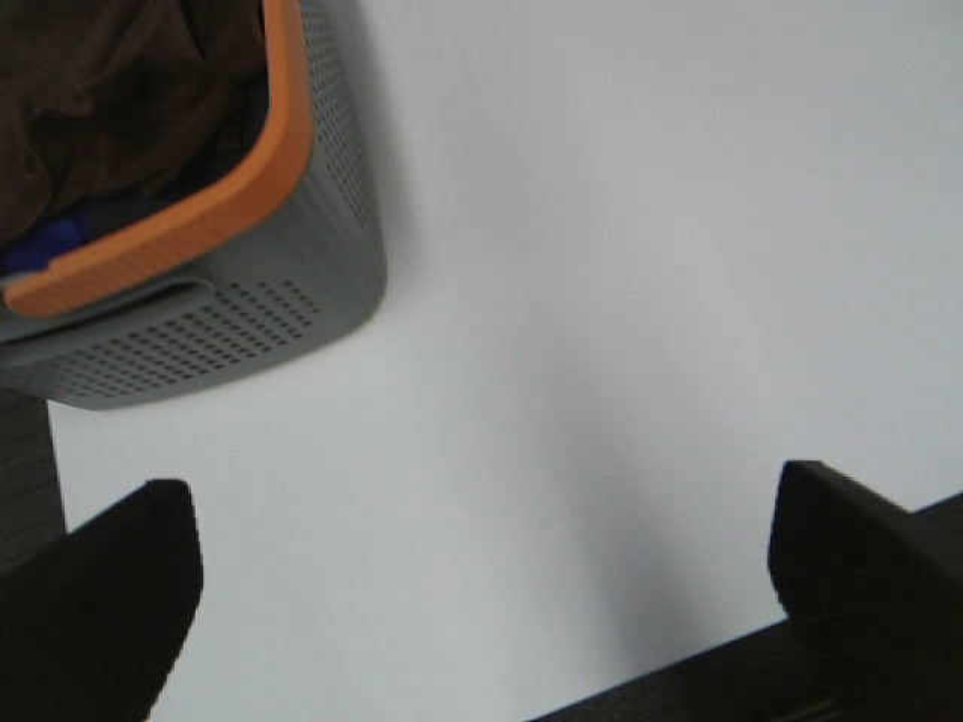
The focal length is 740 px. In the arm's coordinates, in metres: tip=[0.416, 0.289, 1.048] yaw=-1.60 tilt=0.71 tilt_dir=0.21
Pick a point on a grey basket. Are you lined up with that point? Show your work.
Grey basket: pixel (224, 331)
Where the gripper would land if it went straight down: (575, 560)
Offset right in the picture ≈ -0.184 m
Offset up in the picture ≈ 0.118 m
Picture right, in the arm's axes = (cos(yaw), sin(yaw)) = (cos(-1.60), sin(-1.60)) = (-0.029, -1.000)
Picture up, in the arm's axes = (-sin(yaw), cos(yaw)) = (1.000, -0.029)
Move = offset right · picture right + offset up · picture up = -0.184 · (-0.029, -1.000) + 0.118 · (1.000, -0.029) = (0.123, 0.181) m
New position = tip + move = (0.416, 0.289) + (0.123, 0.181) = (0.539, 0.470) m
Distance to move = √(0.123² + 0.181²) = 0.219 m
Lined up (within 0.02 m)? 0.219 ≥ 0.02, so no
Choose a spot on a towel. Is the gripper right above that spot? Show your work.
Towel: pixel (104, 91)
Where the gripper would land if it went straight down: (575, 560)
Offset right in the picture ≈ -0.244 m
Offset up in the picture ≈ 0.244 m
Picture right, in the arm's axes = (cos(yaw), sin(yaw)) = (cos(-1.60), sin(-1.60)) = (-0.029, -1.000)
Picture up, in the arm's axes = (-sin(yaw), cos(yaw)) = (1.000, -0.029)
Move = offset right · picture right + offset up · picture up = -0.244 · (-0.029, -1.000) + 0.244 · (1.000, -0.029) = (0.251, 0.237) m
New position = tip + move = (0.416, 0.289) + (0.251, 0.237) = (0.667, 0.526) m
Distance to move = √(0.251² + 0.237²) = 0.345 m
Lined up (within 0.02 m)? 0.345 ≥ 0.02, so no
